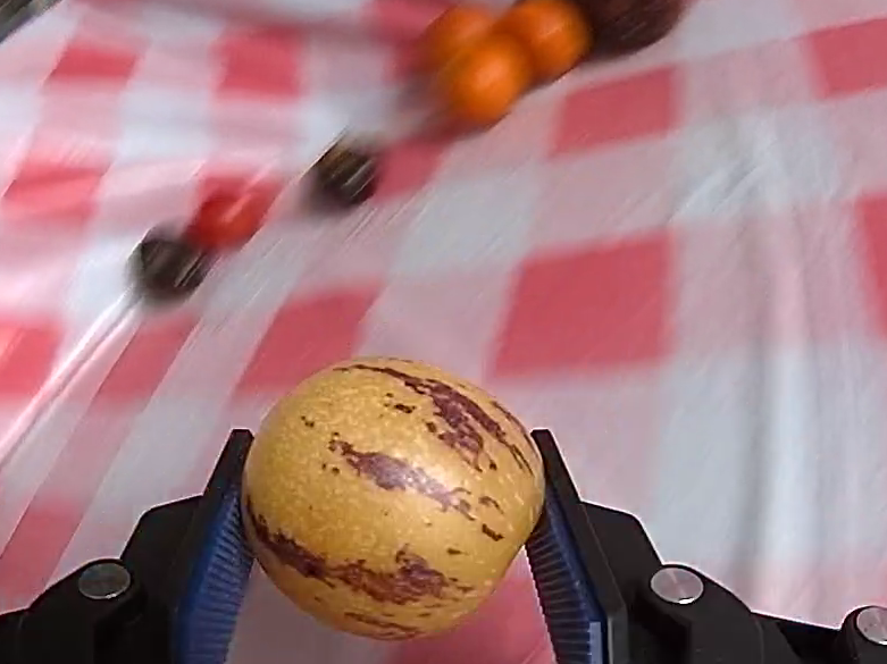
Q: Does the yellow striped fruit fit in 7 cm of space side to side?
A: Yes
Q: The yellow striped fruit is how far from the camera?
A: Around 8.9 cm.
